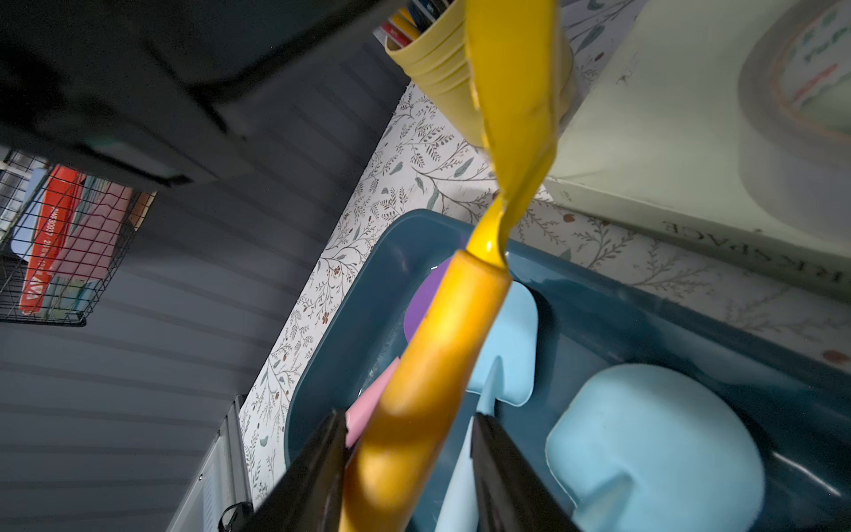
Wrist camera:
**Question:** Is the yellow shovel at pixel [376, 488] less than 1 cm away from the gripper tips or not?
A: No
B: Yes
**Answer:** A

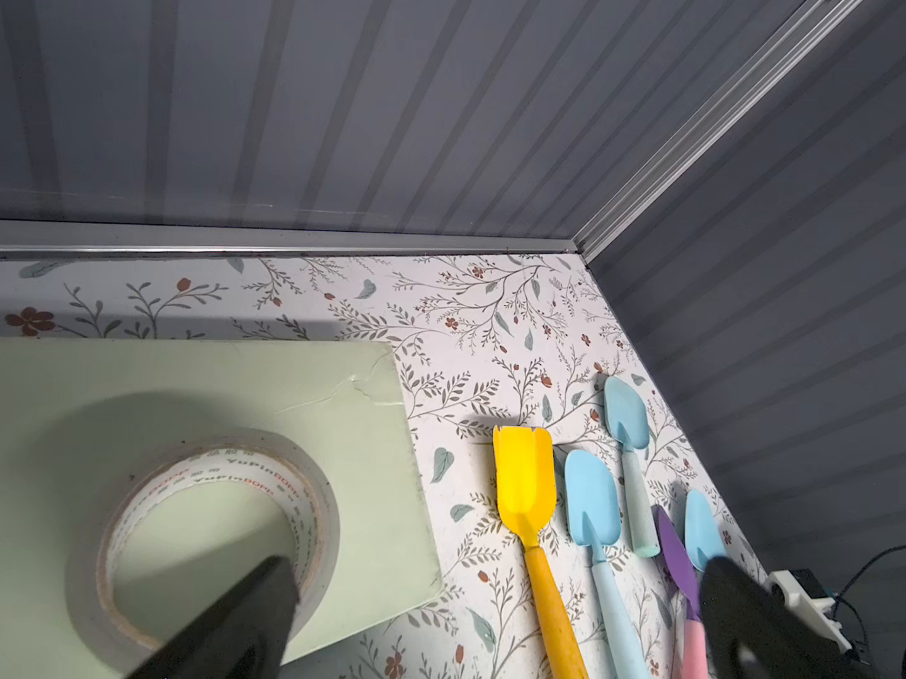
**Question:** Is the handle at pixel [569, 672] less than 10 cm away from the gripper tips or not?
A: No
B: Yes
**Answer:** A

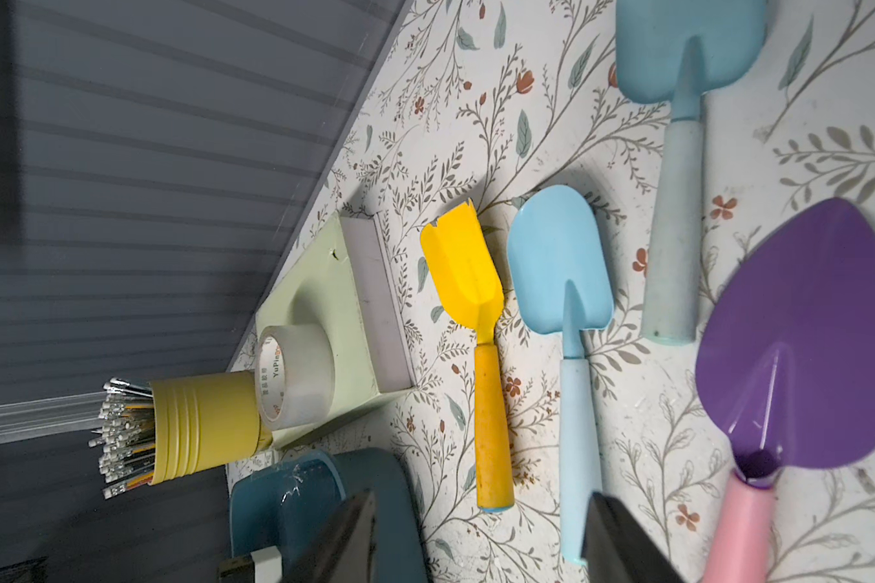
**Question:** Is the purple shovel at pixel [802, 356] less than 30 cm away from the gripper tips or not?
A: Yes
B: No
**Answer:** A

